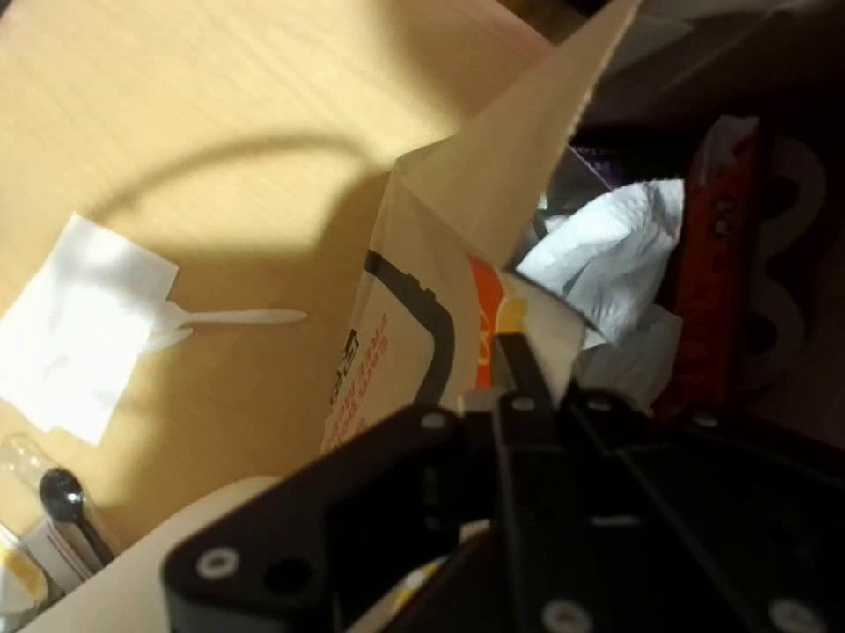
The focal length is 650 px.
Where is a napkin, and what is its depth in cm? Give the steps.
Position in the image: (79, 326)
Edge pixels: (27, 417), (118, 235)
Size in pixels = sqrt((118 - 27)^2 + (417 - 235)^2) = 203 px
Physical size: about 17.6 cm
Distance from the camera = focal length * physical size / size in pixels = 650 * 17.6 / 203 = 56.4 cm
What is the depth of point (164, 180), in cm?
52.0
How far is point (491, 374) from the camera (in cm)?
15.9
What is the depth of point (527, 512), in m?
0.090
